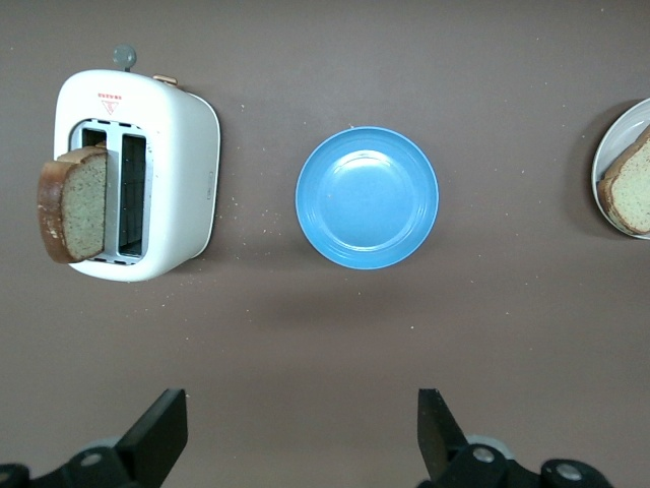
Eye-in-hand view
[request] Which half, bottom or top, does the white toaster occupy after the frame is given a three-quarter turn anticlockwise?
A) bottom
B) top
[reply] B
[request] Would turning the camera left swing it toward or away from the white toaster?
A) away from
B) toward
[reply] B
